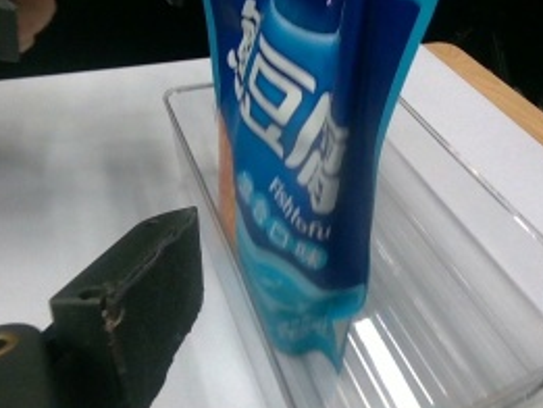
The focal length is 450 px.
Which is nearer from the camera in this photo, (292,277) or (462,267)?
(292,277)

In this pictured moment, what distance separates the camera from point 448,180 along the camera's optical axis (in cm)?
36.9

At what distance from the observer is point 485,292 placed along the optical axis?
287 millimetres

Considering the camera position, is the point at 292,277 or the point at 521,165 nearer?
the point at 292,277

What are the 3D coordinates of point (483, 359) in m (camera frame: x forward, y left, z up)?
(0.254, -0.127, -0.093)

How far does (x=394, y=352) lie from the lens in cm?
25.9

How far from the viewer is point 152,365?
0.077 m

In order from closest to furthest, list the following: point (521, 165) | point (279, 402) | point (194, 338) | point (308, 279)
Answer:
point (308, 279)
point (279, 402)
point (194, 338)
point (521, 165)

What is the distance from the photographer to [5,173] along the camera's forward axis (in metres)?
0.373

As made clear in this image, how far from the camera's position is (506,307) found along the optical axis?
0.915 feet

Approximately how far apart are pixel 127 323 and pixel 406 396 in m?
0.216

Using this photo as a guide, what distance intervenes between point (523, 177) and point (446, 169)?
0.068 metres

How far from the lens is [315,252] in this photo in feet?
0.577

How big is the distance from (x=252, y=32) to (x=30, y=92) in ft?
1.127

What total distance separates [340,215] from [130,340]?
10.4cm

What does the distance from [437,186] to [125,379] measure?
1.103 ft

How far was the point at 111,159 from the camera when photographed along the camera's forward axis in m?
0.385

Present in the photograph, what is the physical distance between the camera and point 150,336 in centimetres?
7.6

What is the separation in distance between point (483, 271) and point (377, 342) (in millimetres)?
98

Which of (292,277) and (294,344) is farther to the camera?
(294,344)

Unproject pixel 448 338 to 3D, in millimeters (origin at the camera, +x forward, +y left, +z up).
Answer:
(264, -109, -82)

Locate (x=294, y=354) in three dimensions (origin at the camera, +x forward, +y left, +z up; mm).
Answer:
(256, -14, -86)

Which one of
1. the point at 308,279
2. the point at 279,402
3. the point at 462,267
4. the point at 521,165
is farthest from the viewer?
the point at 521,165
